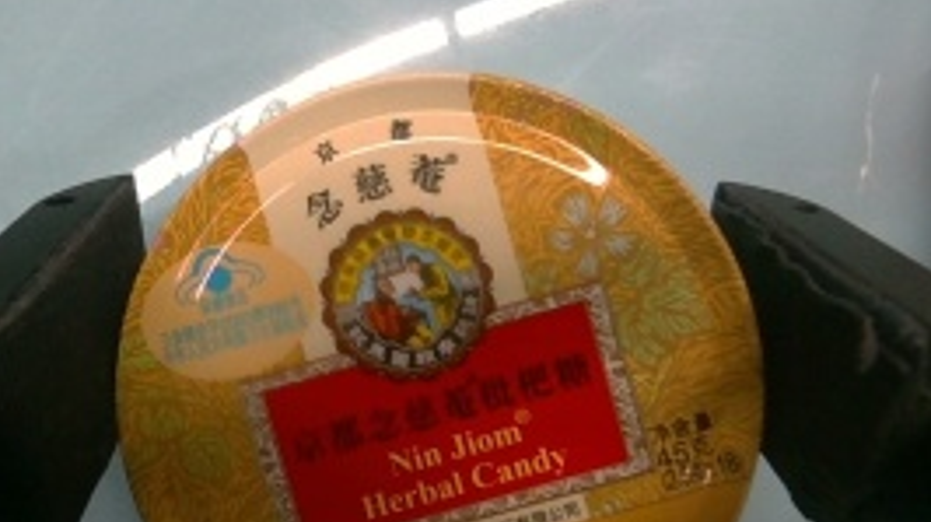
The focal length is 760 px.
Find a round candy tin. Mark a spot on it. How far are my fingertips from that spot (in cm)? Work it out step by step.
Where the fingertips would meet: pixel (404, 264), depth ≈ 10.8 cm
Round candy tin: pixel (439, 359), depth ≈ 7.3 cm
Forward = object depth - fingertip depth = 7.3 - 10.8 = -3.5 cm
Right of the fingertips ≈ 0.2 cm
Down from the fingertips ≈ 1.0 cm
Distance = √(forward² + right² + down²) = √((-3.5)² + 0.2² + 1.0²) = 3.6 cm
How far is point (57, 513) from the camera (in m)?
0.075
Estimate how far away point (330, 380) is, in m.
0.073
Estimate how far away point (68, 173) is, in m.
0.108
